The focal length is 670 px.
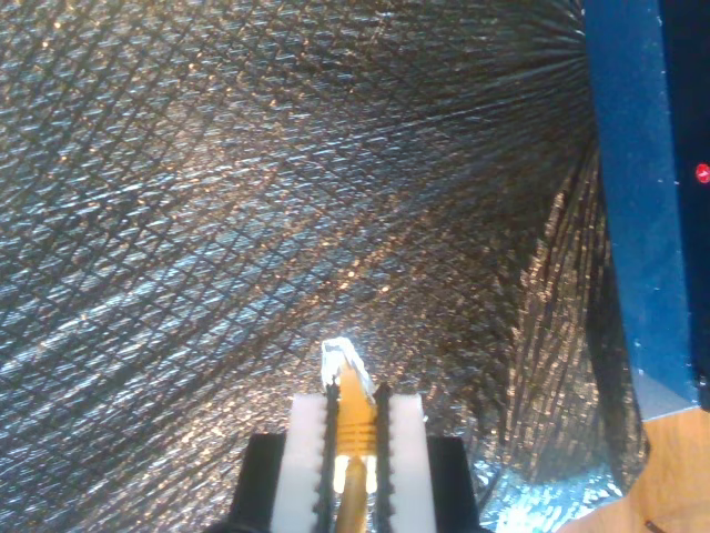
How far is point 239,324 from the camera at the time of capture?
30.4 centimetres

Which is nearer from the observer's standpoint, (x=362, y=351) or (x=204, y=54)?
(x=204, y=54)

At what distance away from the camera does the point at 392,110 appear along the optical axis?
0.315 meters

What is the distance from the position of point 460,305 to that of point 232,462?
131 mm

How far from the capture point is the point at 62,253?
28.2 cm

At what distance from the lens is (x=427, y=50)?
31.8cm

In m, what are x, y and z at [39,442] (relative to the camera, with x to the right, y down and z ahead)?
(-0.136, 0.075, 0.287)

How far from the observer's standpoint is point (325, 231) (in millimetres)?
311

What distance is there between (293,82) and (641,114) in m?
0.218

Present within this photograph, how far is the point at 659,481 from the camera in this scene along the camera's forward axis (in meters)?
1.197

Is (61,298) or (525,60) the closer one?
(61,298)

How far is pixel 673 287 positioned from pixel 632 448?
0.103 metres

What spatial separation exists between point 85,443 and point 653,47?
367 millimetres

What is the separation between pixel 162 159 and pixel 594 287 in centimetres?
22.4

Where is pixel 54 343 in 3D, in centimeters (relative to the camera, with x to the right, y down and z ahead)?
(-12.8, 3.3, 28.4)

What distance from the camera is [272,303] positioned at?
1.008ft

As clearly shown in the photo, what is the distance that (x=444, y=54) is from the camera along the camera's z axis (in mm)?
321

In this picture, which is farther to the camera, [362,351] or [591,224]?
[591,224]

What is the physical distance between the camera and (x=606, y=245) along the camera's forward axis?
358 millimetres

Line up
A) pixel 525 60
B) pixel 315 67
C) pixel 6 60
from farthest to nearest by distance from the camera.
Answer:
pixel 525 60
pixel 315 67
pixel 6 60

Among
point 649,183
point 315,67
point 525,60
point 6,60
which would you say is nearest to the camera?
point 6,60

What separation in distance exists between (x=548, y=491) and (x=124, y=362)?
0.767ft

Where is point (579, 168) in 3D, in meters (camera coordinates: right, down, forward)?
(0.112, -0.049, 0.350)
